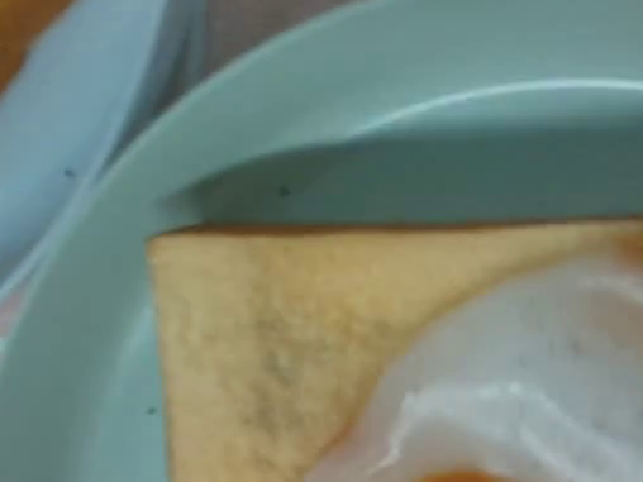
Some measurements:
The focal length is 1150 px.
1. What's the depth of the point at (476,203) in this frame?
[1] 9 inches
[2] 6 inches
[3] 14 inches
[2]
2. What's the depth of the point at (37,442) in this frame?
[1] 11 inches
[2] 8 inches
[2]
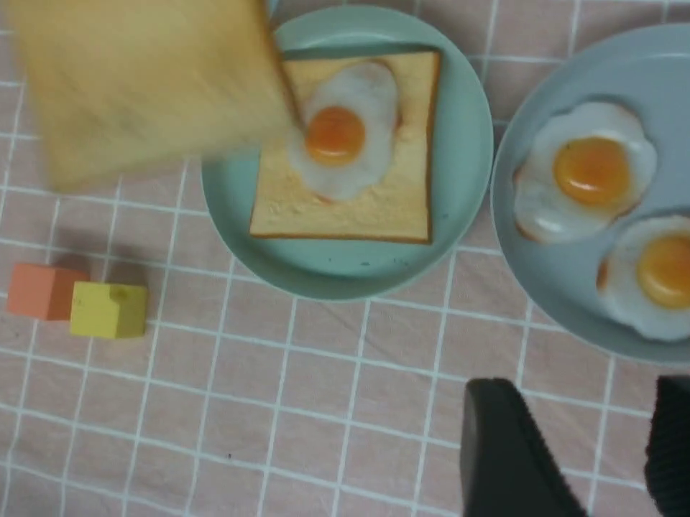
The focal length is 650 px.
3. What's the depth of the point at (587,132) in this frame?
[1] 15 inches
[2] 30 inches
[1]
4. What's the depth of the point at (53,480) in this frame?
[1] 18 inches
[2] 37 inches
[1]
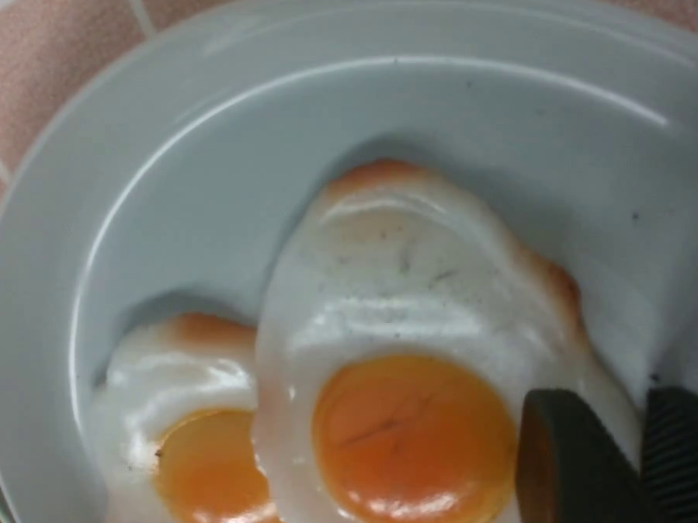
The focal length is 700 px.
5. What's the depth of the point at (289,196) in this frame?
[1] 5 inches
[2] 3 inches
[1]
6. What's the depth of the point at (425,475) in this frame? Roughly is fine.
5 inches
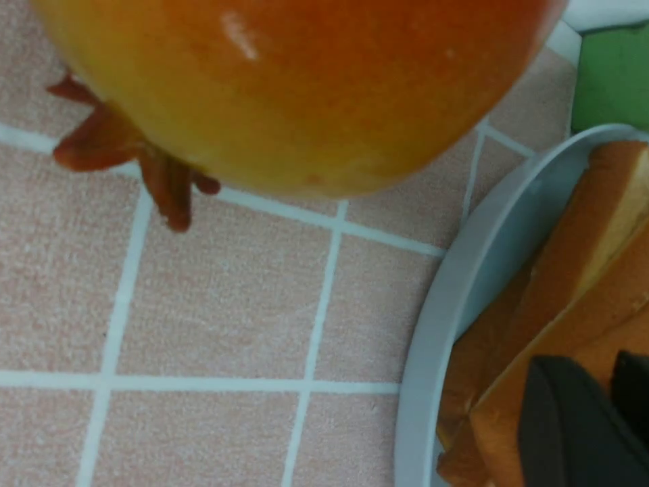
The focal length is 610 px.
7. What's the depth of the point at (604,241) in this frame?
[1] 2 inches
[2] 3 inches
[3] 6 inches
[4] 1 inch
[3]
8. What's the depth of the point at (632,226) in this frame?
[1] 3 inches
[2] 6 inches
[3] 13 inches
[2]
